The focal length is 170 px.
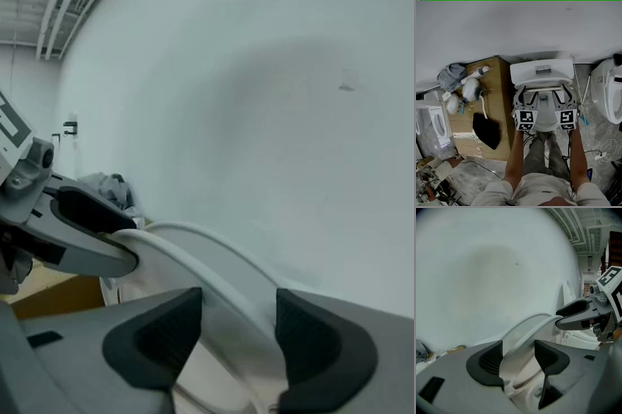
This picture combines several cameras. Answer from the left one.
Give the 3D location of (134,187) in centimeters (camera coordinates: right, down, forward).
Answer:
(-28.4, -7.4, 65.7)

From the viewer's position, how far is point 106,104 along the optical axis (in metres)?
0.754

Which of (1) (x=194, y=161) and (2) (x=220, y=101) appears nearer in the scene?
(2) (x=220, y=101)

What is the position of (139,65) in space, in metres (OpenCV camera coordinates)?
(-0.283, -0.539, 0.540)

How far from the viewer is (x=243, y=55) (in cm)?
29.9

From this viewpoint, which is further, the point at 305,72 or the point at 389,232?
the point at 305,72

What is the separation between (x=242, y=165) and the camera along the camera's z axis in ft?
1.167

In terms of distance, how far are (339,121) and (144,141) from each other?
570mm

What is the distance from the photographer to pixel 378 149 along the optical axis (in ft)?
0.611

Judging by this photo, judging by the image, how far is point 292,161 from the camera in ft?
0.940

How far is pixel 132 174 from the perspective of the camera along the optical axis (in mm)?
653

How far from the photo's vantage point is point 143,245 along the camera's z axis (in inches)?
6.02

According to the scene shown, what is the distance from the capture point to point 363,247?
8.91 inches

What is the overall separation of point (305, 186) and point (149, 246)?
277 millimetres

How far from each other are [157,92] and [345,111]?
0.531 m

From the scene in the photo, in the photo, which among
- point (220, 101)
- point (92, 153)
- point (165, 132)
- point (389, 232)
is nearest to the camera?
point (389, 232)

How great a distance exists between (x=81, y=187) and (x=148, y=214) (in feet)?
1.533

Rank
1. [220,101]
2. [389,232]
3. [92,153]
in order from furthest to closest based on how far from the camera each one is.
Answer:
1. [92,153]
2. [220,101]
3. [389,232]

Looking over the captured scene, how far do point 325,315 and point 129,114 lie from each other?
787 mm

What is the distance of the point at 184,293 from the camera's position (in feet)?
0.321

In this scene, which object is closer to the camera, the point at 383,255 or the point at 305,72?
the point at 383,255

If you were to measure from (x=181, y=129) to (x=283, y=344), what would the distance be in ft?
1.608

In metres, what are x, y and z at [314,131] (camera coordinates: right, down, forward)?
(0.188, -0.138, 0.250)
